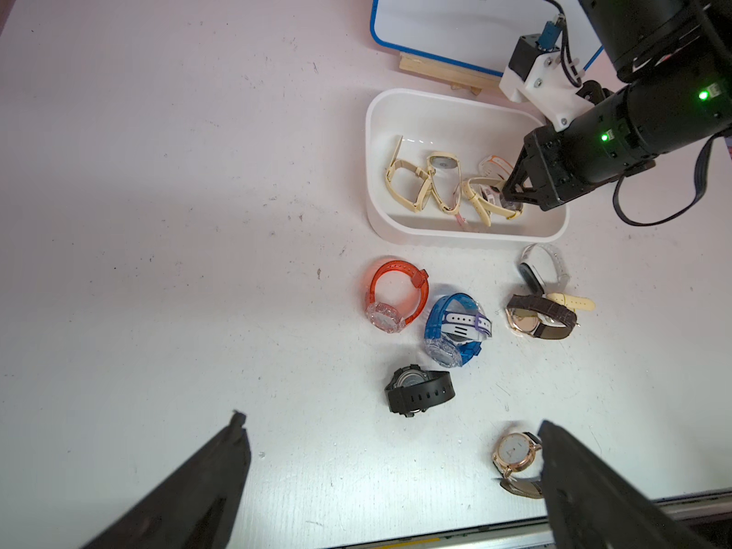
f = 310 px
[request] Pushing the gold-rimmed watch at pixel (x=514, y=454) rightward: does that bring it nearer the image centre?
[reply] no
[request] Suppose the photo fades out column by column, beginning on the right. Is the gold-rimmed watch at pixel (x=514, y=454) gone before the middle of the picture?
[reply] yes
